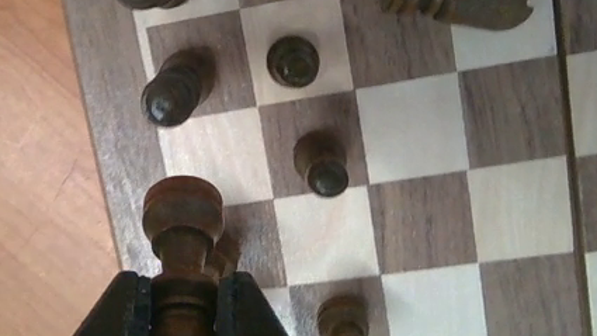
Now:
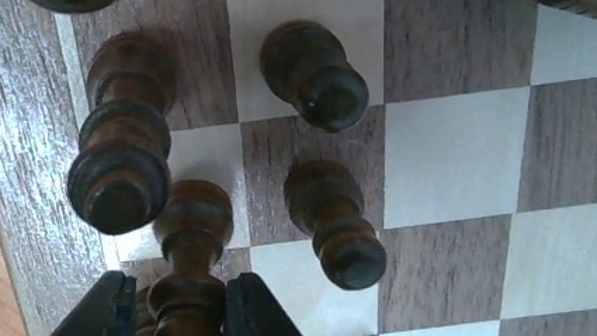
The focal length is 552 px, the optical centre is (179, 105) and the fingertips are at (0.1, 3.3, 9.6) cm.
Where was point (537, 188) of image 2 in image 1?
[481, 149]
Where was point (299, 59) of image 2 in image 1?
[279, 48]
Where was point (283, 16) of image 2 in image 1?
[278, 33]
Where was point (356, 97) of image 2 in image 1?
[308, 64]
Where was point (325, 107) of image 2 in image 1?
[290, 71]
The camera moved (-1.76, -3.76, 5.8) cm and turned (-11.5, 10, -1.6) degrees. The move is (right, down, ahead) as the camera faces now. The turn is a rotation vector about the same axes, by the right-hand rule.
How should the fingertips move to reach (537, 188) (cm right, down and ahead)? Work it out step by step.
In image 1: (481, 149)
Lens distortion: small
Corrected for the turn = (481, 149) rotated by (11.5, -10, 1.6) degrees = (366, 45)
Parallax in x = 366 - 537 = -171 px
Pixels from centre = 366 - 179 = 187 px
Depth = (focal length × move right - pixels from centre × move ahead) / parallax = (552 × (-1.76) - 187 × 5.8) / (-171) = (-971.52 - 1084.6) / (-171) = -2056.12 / (-171) = 12.0 cm
Right of the camera = (x - centre x) × depth / focal length = (537 - 179) × 12.0 / 552 = 7.8 cm
Down from the camera = (y - centre y) × depth / focal length = (188 - 105) × 12.0 / 552 = 1.8 cm
From the fingertips = (right, down, depth) - fingertips = (7.8, 1.8, 12.0) - (0.1, 3.3, 9.6) = (7.7, -1.5, 2.4) cm
If I closed now, would that point be between the fingertips? no
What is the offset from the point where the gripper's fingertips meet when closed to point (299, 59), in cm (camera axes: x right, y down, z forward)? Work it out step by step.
In image 1: (279, 48)
Lens distortion: small
Corrected for the turn = (279, 48) rotated by (11.5, -10, 1.6) degrees = (187, -65)
Parallax in y = -65 - 59 = -124 px
Pixels from centre = -65 - 105 = -170 px
Depth = (focal length × move down - pixels from centre × move ahead) / parallax = (552 × (-3.76) - (-170) × 5.8) / (-124) = (-2075.52 - (-986)) / (-124) = -1089.52 / (-124) = 8.8 cm
Right of the camera = (x - centre x) × depth / focal length = (299 - 179) × 8.8 / 552 = 1.9 cm
Down from the camera = (y - centre y) × depth / focal length = (59 - 105) × 8.8 / 552 = -0.7 cm
From the fingertips = (right, down, depth) - fingertips = (1.9, -0.7, 8.8) - (0.1, 3.3, 9.6) = (1.8, -4.0, -0.8) cm
If I closed now, would that point be between the fingertips? no
